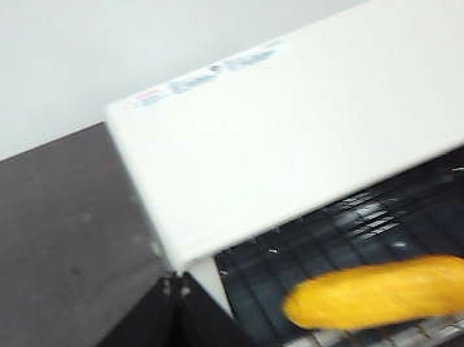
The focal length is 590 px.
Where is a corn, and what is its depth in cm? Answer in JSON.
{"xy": [366, 296], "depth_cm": 40.6}
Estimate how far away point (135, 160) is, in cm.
43.9
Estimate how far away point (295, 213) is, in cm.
36.3
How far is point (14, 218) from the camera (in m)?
0.74
